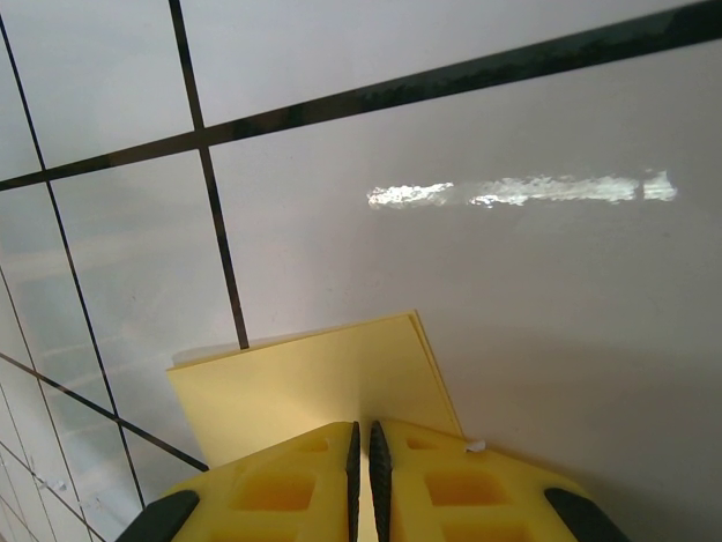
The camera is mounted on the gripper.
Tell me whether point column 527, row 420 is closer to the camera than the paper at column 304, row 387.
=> Yep.
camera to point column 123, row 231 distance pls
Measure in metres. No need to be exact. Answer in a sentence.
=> Seen from the camera, point column 123, row 231 lies at a depth of 0.14 m.
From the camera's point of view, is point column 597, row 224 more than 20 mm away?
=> Yep.
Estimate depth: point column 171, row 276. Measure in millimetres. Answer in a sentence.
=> Measured from the camera, point column 171, row 276 is 127 mm away.
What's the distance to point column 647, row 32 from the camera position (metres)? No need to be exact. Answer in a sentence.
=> Looking through the camera, point column 647, row 32 is about 0.05 m away.
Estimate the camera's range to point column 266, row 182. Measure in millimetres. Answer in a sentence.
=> Relative to the camera, point column 266, row 182 sits at a depth of 93 mm.
